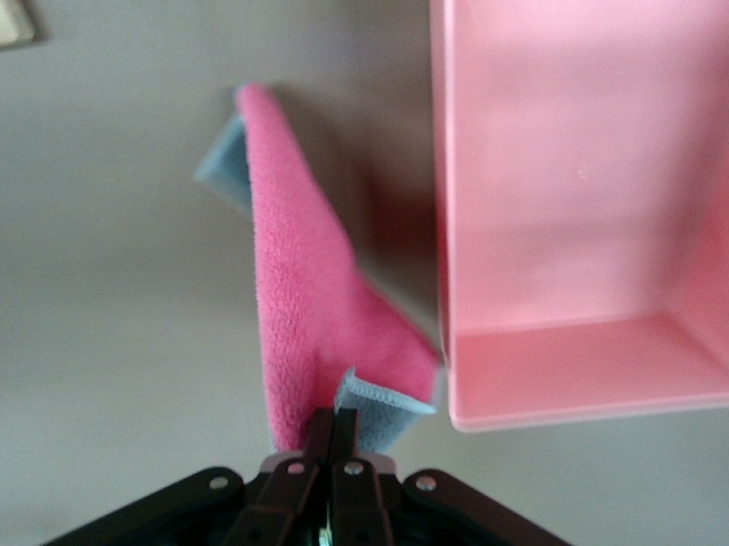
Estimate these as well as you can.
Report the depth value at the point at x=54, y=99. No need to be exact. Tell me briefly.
The camera is 0.30 m from the point at x=54, y=99.
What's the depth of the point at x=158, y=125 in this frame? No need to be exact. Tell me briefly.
I'd say 0.31 m.
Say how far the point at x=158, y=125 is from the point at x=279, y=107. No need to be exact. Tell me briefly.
My estimate is 0.09 m.
